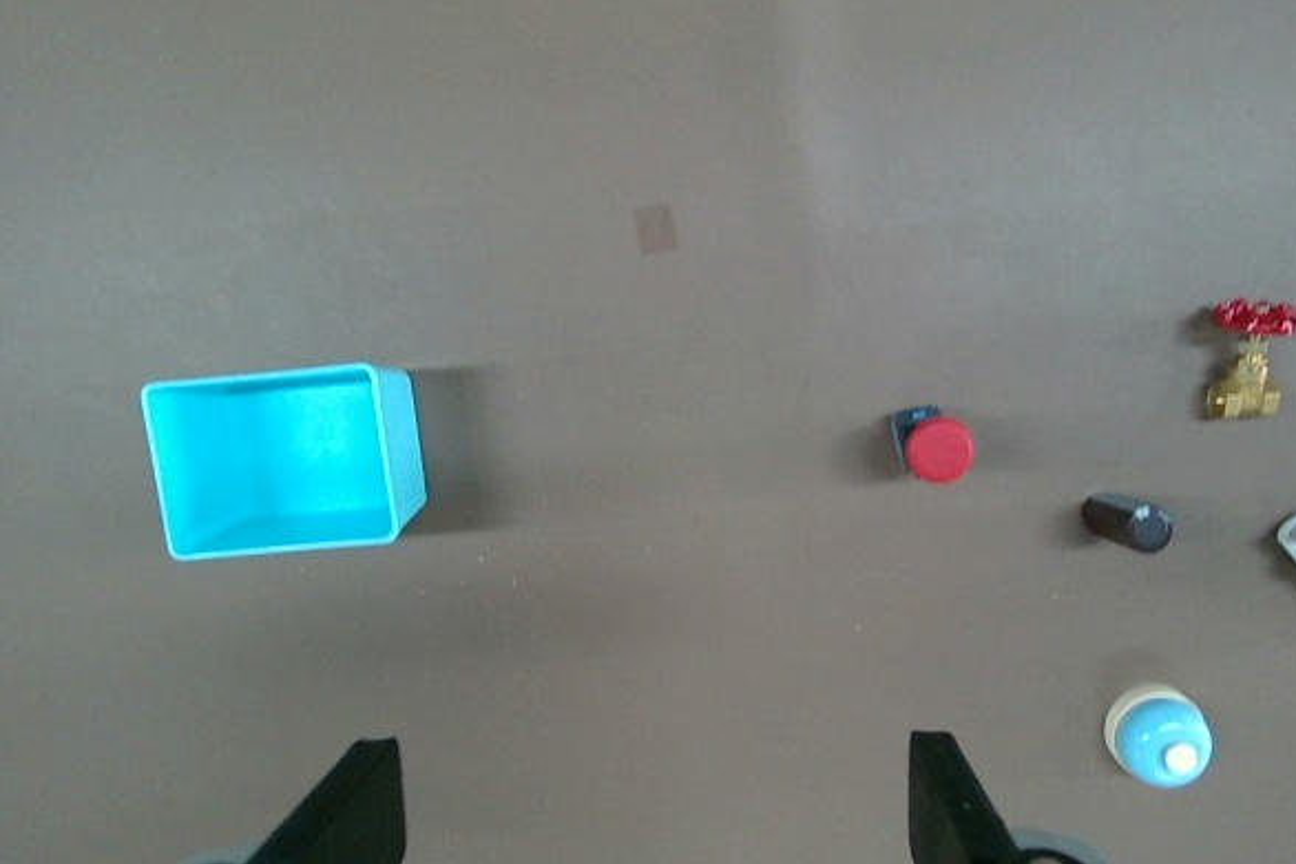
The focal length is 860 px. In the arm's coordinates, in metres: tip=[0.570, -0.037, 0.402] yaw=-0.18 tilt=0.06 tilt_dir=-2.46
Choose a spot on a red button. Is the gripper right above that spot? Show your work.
Red button: at (941, 443)
Spot straight below the gripper: (725, 440)
Gap right in the image ≈ 0.127 m
Gap up in the image ≈ 0.008 m
Image right, in the arm's axes = (cos(yaw), sin(yaw)) = (cos(-0.18), sin(-0.18)) = (0.984, -0.179)
Image up, in the arm's axes = (-sin(yaw), cos(yaw)) = (0.179, 0.984)
Move = gap right * image right + gap up * image up = 0.127 * (0.984, -0.179) + 0.008 * (0.179, 0.984) = (0.126, -0.015) m
Target = tip + move = (0.570, -0.037) + (0.126, -0.015) = (0.696, -0.052) m
Distance to move = sqrt(0.126^2 + (-0.015)^2) = 0.127 m
Lined up (within 0.02 m)? 0.127 >= 0.02, so no
